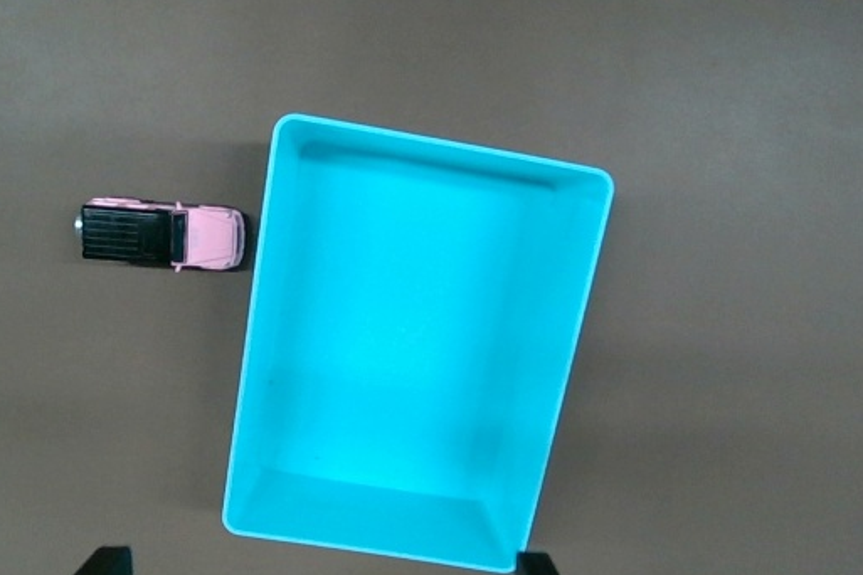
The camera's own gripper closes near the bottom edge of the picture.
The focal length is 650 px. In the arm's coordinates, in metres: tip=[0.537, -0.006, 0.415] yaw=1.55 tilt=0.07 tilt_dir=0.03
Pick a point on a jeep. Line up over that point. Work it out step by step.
Jeep: at (162, 236)
Going straight down, the gripper lands at: (353, 309)
Error right in the picture ≈ -0.145 m
Error up in the picture ≈ 0.067 m
Picture right, in the arm's axes = (cos(yaw), sin(yaw)) = (cos(1.55), sin(1.55)) = (0.021, 1.000)
Picture up, in the arm's axes = (-sin(yaw), cos(yaw)) = (-1.000, 0.021)
Move = error right * picture right + error up * picture up = -0.145 * (0.021, 1.000) + 0.067 * (-1.000, 0.021) = (-0.070, -0.144) m
Goal = tip + move = (0.537, -0.006) + (-0.070, -0.144) = (0.467, -0.150) m
Distance to move = sqrt((-0.070)^2 + (-0.144)^2) = 0.160 m
Lined up before moving (within 0.02 m)? 0.160 >= 0.02, so no
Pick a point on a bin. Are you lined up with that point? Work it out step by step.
Bin: at (249, 395)
Going straight down, the gripper lands at: (353, 309)
Error right in the picture ≈ -0.081 m
Error up in the picture ≈ -0.057 m
Picture right, in the arm's axes = (cos(yaw), sin(yaw)) = (cos(1.55), sin(1.55)) = (0.021, 1.000)
Picture up, in the arm's axes = (-sin(yaw), cos(yaw)) = (-1.000, 0.021)
Move = error right * picture right + error up * picture up = -0.081 * (0.021, 1.000) + (-0.057) * (-1.000, 0.021) = (0.055, -0.082) m
Goal = tip + move = (0.537, -0.006) + (0.055, -0.082) = (0.592, -0.088) m
Distance to move = sqrt(0.055^2 + (-0.082)^2) = 0.099 m
Lined up (within 0.02 m)? 0.099 >= 0.02, so no
